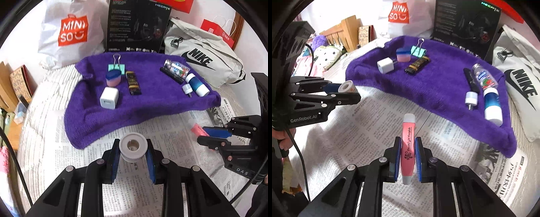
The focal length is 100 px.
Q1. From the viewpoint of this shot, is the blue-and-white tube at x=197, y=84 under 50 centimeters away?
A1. yes

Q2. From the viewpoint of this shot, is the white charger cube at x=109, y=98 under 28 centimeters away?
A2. yes

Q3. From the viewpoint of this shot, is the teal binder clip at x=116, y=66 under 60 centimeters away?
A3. yes

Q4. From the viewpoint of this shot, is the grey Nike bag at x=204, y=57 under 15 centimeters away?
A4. no

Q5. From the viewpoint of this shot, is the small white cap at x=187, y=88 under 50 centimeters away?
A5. yes

